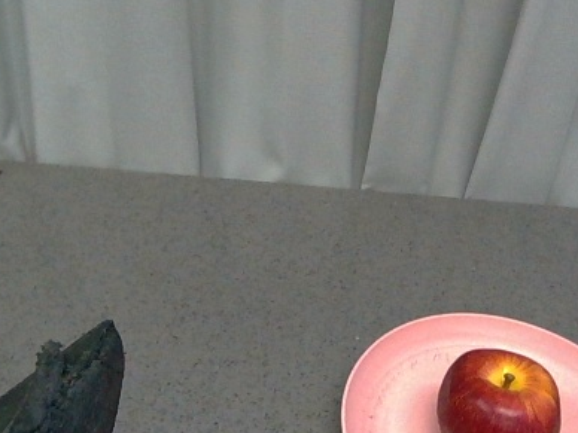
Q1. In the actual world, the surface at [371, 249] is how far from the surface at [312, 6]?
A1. Straight line: 258 millimetres.

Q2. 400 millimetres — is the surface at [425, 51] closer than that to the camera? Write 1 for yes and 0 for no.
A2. 0

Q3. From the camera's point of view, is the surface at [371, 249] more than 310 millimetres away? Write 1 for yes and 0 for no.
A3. 1

